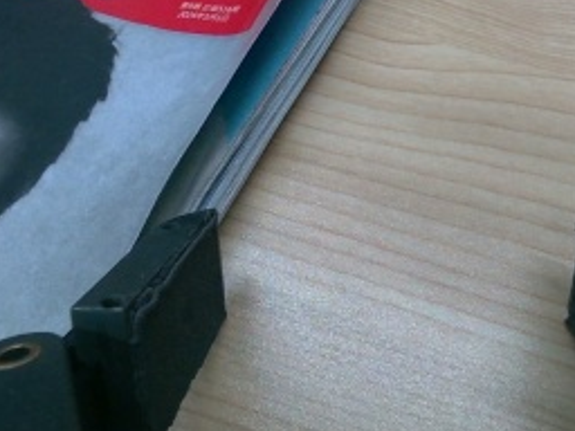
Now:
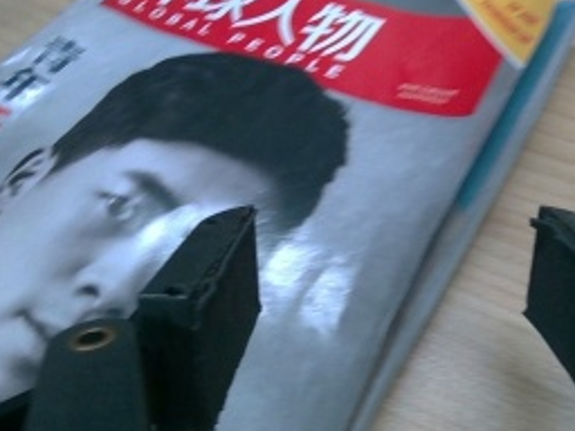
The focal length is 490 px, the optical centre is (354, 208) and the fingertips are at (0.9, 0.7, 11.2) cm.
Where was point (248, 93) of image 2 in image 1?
out of view
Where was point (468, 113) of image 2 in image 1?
[245, 29]
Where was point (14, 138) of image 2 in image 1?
out of view
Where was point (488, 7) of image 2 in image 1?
out of view
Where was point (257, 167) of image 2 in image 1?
out of view
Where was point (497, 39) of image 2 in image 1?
out of view
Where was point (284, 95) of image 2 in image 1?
[40, 20]
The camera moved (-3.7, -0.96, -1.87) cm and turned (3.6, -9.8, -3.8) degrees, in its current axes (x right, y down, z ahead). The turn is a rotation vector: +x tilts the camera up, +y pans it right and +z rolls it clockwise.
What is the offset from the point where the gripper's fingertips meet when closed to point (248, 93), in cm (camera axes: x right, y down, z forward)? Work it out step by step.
Match in image 1: out of view, so can't triangulate
Estimated depth: about 17.8 cm
Right of the camera = (x - centre x) * depth / focal length = (248 - 354) * 17.8 / 490 = -3.9 cm
Down from the camera = (y - centre y) * depth / focal length = (93 - 208) * 17.8 / 490 = -4.2 cm
From the fingertips = (right, down, depth) - fingertips = (-3.9, -4.2, 17.8) - (0.9, 0.7, 11.2) = (-4.8, -4.9, 6.6) cm
Between the fingers? no
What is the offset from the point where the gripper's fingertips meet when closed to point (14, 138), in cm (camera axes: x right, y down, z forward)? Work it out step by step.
Match in image 1: out of view, so can't triangulate
Estimated depth: about 18.3 cm
Right of the camera = (x - centre x) * depth / focal length = (14 - 354) * 18.3 / 490 = -12.7 cm
Down from the camera = (y - centre y) * depth / focal length = (138 - 208) * 18.3 / 490 = -2.6 cm
From the fingertips = (right, down, depth) - fingertips = (-12.7, -2.6, 18.3) - (0.9, 0.7, 11.2) = (-13.6, -3.3, 7.1) cm
Between the fingers? no
